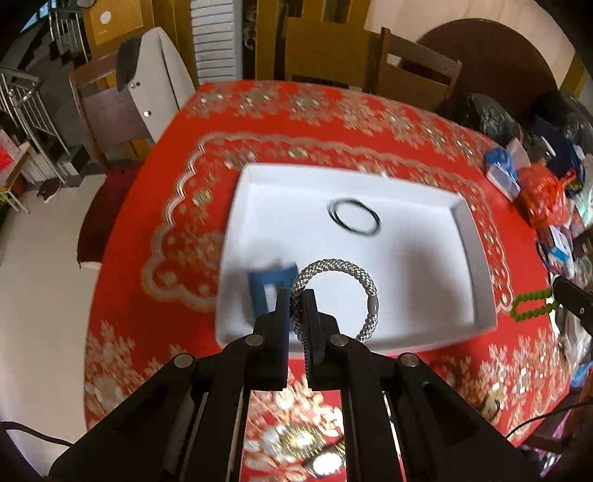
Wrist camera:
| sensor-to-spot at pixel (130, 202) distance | 266 millimetres |
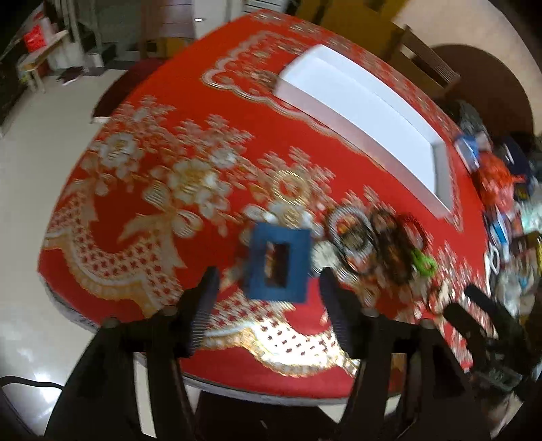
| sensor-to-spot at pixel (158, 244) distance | 165 millimetres |
